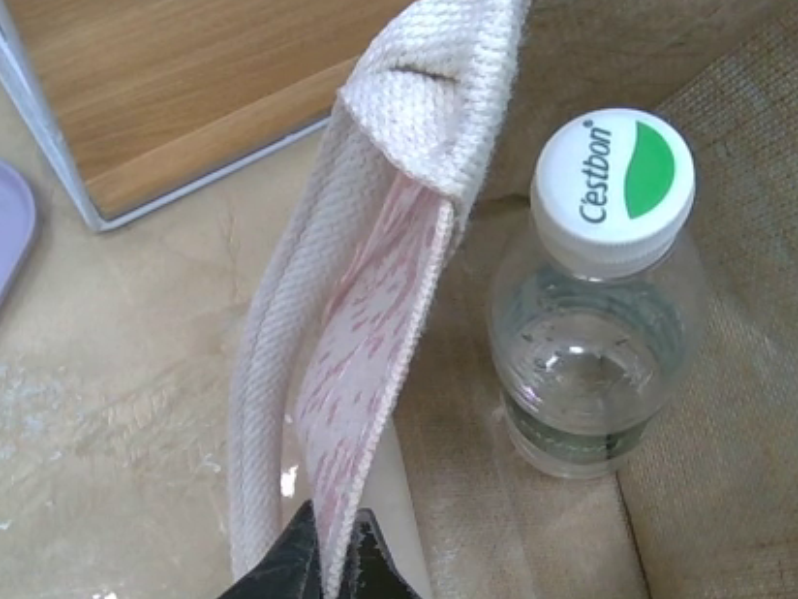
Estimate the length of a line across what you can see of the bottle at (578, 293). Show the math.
Actual span ≈ 5.8 cm
Edges: (492, 293), (704, 293)
Apparent span = 704 − 492 = 212 px
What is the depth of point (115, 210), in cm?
36.5
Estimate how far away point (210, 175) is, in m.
0.38
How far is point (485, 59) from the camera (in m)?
0.10
